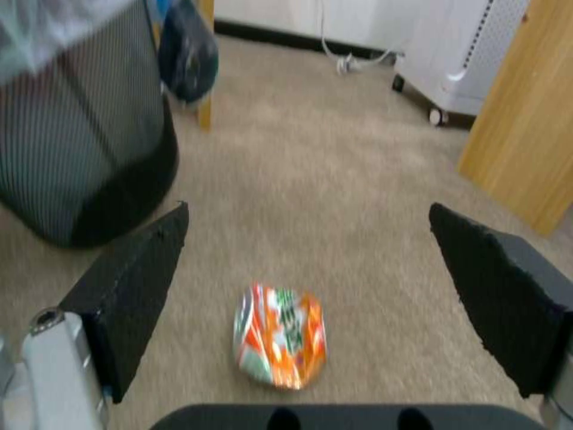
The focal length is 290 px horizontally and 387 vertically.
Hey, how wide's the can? 4.1 inches.
